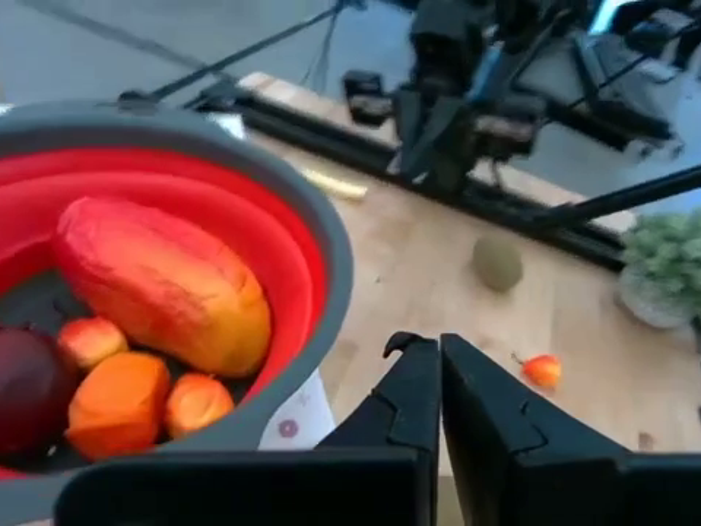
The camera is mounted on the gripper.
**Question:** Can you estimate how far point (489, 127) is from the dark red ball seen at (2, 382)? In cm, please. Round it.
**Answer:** Roughly 37 cm.

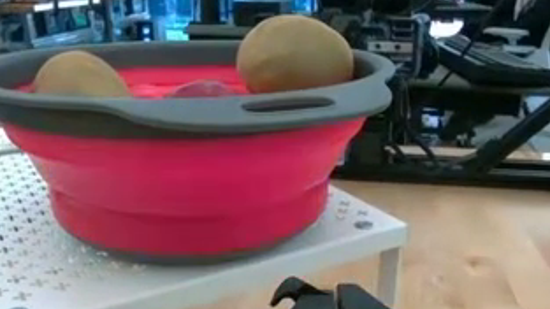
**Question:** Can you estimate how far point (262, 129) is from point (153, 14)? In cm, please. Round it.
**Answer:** Roughly 534 cm.

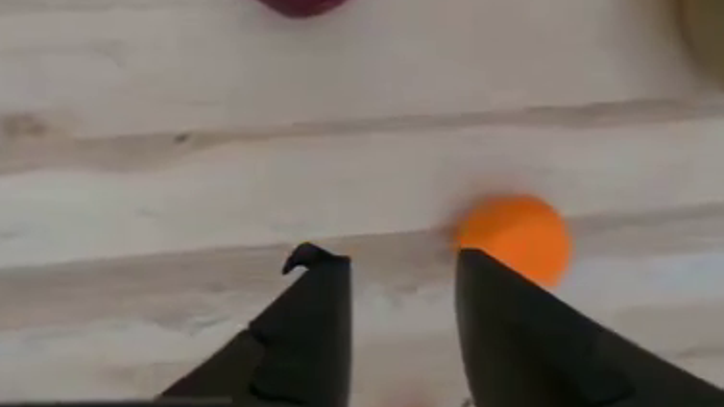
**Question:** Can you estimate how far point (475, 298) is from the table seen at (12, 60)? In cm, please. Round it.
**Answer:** Roughly 20 cm.

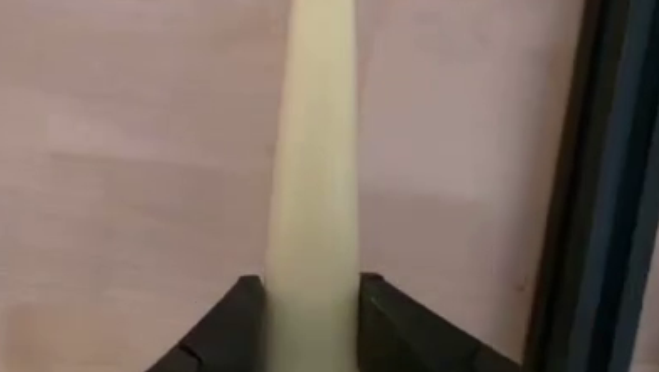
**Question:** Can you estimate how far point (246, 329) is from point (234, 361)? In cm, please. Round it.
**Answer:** Roughly 1 cm.

